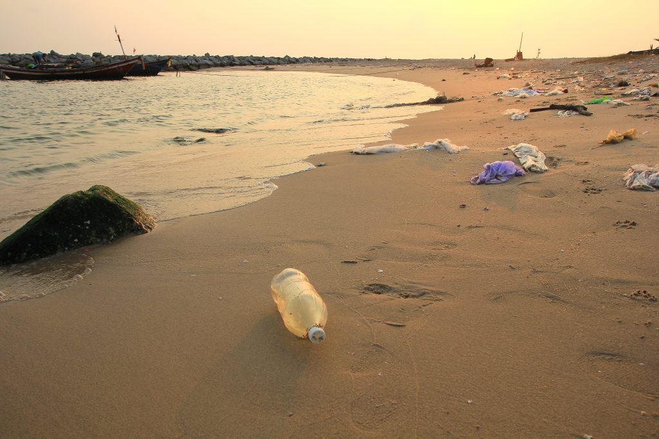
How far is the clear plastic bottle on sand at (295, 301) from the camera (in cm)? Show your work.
Edge pixels: (276, 274), (323, 341)
True size ≈ 38.7 cm
Apparent size = √((323 − 276)² + (341 − 274)²) = 82 px
Focal length ≈ 390 px
Distance from the camera = focal length × true size ÷ apparent size = 390 × 38.7 ÷ 82 = 184.1 cm
